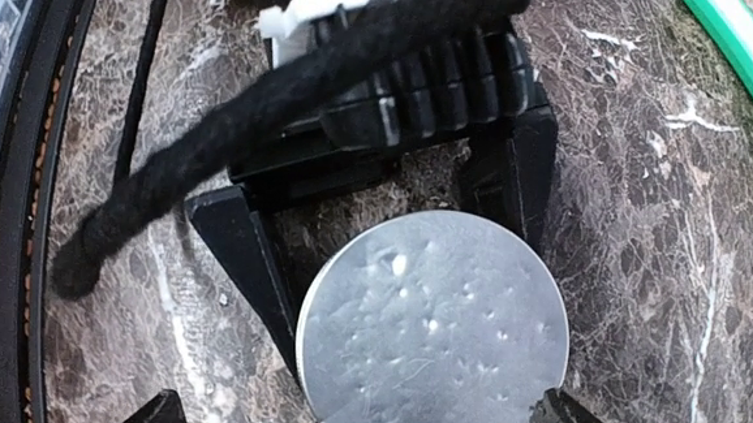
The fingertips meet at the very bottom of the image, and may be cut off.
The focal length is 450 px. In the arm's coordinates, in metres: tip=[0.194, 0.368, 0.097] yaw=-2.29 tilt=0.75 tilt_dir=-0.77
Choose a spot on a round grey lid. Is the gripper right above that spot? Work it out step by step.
Round grey lid: pixel (433, 363)
Spot straight below the gripper: (357, 403)
Error right in the image ≈ 0.021 m
Error up in the image ≈ 0.012 m
Image right, in the arm's axes = (cos(yaw), sin(yaw)) = (cos(-2.29), sin(-2.29)) = (-0.659, -0.752)
Image up, in the arm's axes = (-sin(yaw), cos(yaw)) = (0.752, -0.659)
Move = error right × image right + error up × image up = 0.021 × (-0.659, -0.752) + 0.012 × (0.752, -0.659) = (-0.005, -0.024) m
Goal = tip + move = (0.194, 0.368) + (-0.005, -0.024) = (0.189, 0.344) m
Length of the move = √((-0.005)² + (-0.024)²) = 0.025 m
Lined up (within 0.02 m)? 0.025 ≥ 0.02, so no
